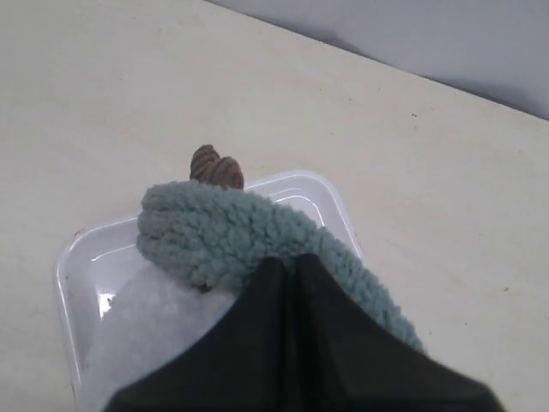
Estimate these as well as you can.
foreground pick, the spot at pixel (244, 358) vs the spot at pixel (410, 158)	The spot at pixel (244, 358)
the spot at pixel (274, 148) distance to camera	0.328 metres
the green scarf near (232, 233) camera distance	0.129 metres
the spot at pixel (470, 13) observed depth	0.314 metres
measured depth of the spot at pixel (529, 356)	0.297 metres
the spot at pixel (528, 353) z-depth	0.297 metres
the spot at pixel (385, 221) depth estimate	0.319 metres
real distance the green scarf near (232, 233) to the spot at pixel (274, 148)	0.205 metres
